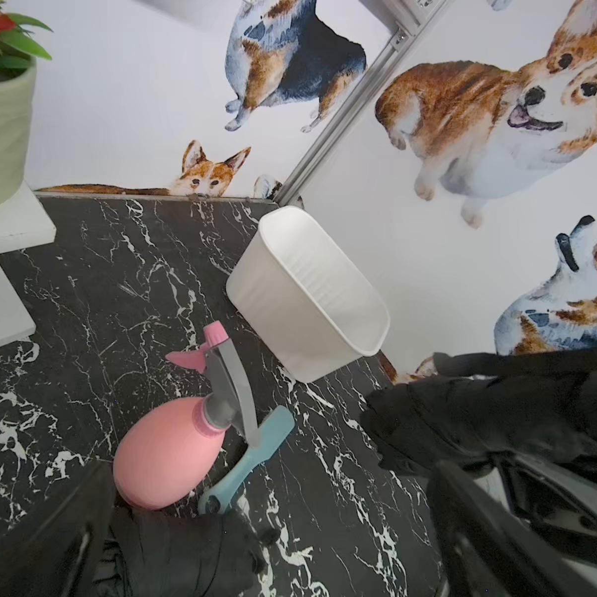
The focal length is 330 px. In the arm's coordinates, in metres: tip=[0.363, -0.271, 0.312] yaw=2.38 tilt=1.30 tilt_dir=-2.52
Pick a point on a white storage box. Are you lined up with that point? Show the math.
White storage box: pixel (300, 293)
Going straight down, the gripper lands at: (69, 581)
Error right in the picture ≈ 0.152 m
Error up in the picture ≈ 0.276 m
Picture right, in the arm's axes = (cos(yaw), sin(yaw)) = (cos(2.38), sin(2.38)) = (-0.724, 0.690)
Picture up, in the arm's axes = (-sin(yaw), cos(yaw)) = (-0.690, -0.724)
Move = error right × picture right + error up × picture up = 0.152 × (-0.724, 0.690) + 0.276 × (-0.690, -0.724) = (-0.300, -0.095) m
Goal = tip + move = (0.363, -0.271) + (-0.300, -0.095) = (0.063, -0.366) m
Distance to move = √((-0.300)² + (-0.095)²) = 0.315 m
Lined up (within 0.02 m)? 0.315 ≥ 0.02, so no
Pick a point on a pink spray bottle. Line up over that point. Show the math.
Pink spray bottle: pixel (167, 452)
Going straight down, the gripper lands at: (69, 581)
Error right in the picture ≈ 0.028 m
Error up in the picture ≈ 0.071 m
Picture right, in the arm's axes = (cos(yaw), sin(yaw)) = (cos(2.38), sin(2.38)) = (-0.724, 0.690)
Picture up, in the arm's axes = (-sin(yaw), cos(yaw)) = (-0.690, -0.724)
Move = error right × picture right + error up × picture up = 0.028 × (-0.724, 0.690) + 0.071 × (-0.690, -0.724) = (-0.069, -0.032) m
Goal = tip + move = (0.363, -0.271) + (-0.069, -0.032) = (0.294, -0.303) m
Distance to move = √((-0.069)² + (-0.032)²) = 0.076 m
Lined up before the move (within 0.02 m)? 0.076 ≥ 0.02, so no
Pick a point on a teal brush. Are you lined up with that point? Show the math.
Teal brush: pixel (277, 426)
Going straight down, the gripper lands at: (69, 581)
Error right in the picture ≈ 0.188 m
Error up in the picture ≈ 0.156 m
Picture right, in the arm's axes = (cos(yaw), sin(yaw)) = (cos(2.38), sin(2.38)) = (-0.724, 0.690)
Picture up, in the arm's axes = (-sin(yaw), cos(yaw)) = (-0.690, -0.724)
Move = error right × picture right + error up × picture up = 0.188 × (-0.724, 0.690) + 0.156 × (-0.690, -0.724) = (-0.244, 0.017) m
Goal = tip + move = (0.363, -0.271) + (-0.244, 0.017) = (0.119, -0.254) m
Distance to move = √((-0.244)² + 0.017²) = 0.245 m
Lined up (within 0.02 m)? 0.245 ≥ 0.02, so no
